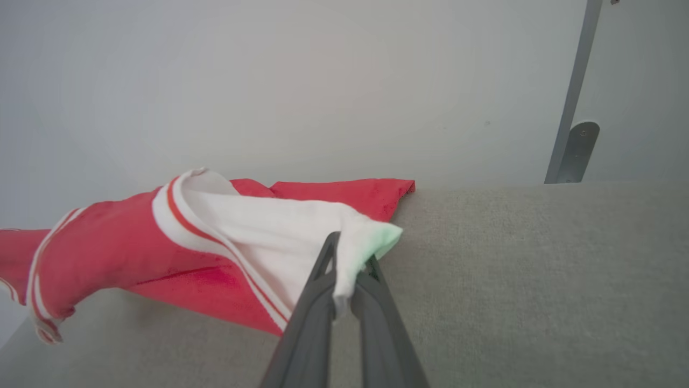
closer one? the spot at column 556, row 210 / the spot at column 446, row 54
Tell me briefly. It looks like the spot at column 556, row 210 is nearer.
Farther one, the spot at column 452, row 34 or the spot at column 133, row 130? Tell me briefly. It's the spot at column 133, row 130.
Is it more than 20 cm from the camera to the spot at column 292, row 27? yes
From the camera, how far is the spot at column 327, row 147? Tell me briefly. Roughly 56.6 cm from the viewpoint.
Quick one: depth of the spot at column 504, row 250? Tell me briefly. Depth: 23.0 cm.
